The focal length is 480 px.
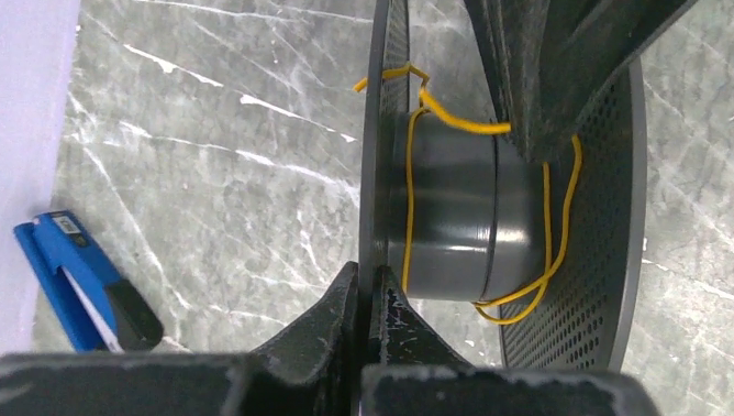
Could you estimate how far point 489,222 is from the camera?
0.169m

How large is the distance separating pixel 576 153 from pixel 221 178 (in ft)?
0.943

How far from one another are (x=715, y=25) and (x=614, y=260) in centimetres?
21.4

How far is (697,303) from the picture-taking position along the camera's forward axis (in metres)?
0.275

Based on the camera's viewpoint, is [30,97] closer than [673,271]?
No

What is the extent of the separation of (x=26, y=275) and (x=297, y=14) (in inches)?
14.08

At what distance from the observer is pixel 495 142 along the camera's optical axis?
6.92 inches

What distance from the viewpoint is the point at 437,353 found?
0.079 meters

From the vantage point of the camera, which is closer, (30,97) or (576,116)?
(576,116)

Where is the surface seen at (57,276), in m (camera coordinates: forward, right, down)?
(0.412, -0.262, 0.059)

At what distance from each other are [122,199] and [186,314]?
0.110 meters

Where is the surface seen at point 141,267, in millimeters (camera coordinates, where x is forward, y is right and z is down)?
(415, -193, 52)

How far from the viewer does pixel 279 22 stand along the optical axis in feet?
1.101

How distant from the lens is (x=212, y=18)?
352mm

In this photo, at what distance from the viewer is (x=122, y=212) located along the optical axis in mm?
411

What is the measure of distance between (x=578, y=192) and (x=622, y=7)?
6.2 centimetres

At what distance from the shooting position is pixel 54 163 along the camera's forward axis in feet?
1.398

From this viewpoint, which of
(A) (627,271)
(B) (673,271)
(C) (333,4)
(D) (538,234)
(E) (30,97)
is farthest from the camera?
(E) (30,97)

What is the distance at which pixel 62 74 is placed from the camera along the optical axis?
0.404m

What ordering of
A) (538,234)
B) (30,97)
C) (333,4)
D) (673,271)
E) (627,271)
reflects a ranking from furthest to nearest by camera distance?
(30,97)
(333,4)
(673,271)
(538,234)
(627,271)

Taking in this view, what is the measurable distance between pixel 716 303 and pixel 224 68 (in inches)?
14.28

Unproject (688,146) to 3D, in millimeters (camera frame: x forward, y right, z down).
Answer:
(264, 186, -35)
